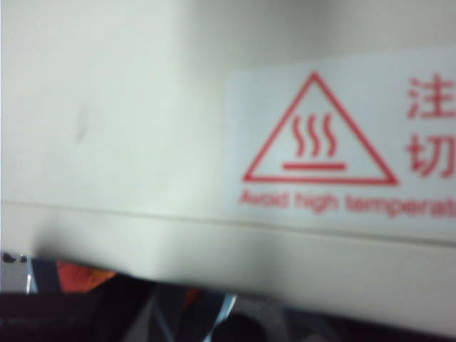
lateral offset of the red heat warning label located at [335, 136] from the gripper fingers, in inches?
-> right: 0.7 inches
